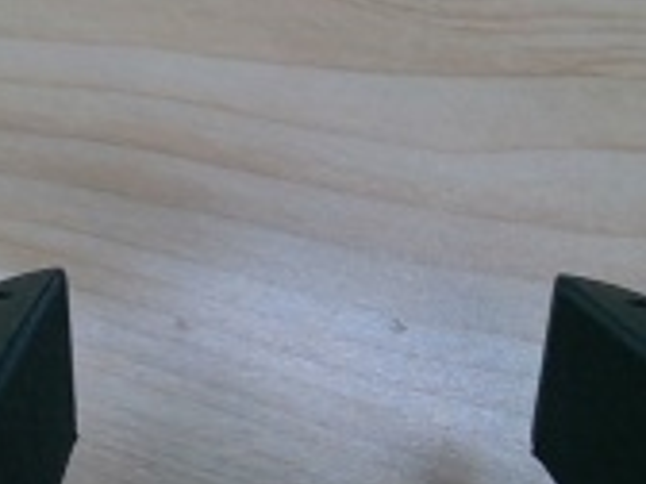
> From the camera's point of view, which is nearer: the spot at (155,9) or the spot at (163,240)?
A) the spot at (163,240)
B) the spot at (155,9)
A
> What's the distance from my viewpoint to the spot at (324,366)?
A) 0.13 meters
B) 0.23 meters
A
> Compute the depth of the spot at (301,186) in camera coordinates.
A) 0.14 meters
B) 0.07 meters
A
> distance camera the spot at (432,278)
A) 0.62 meters
B) 0.29 meters
C) 0.14 meters
D) 0.06 meters
C
> The spot at (624,205): less than 0.3 meters from camera?
A) No
B) Yes
B
> Say the depth of the spot at (109,278).
A) 0.13 meters
B) 0.21 meters
A
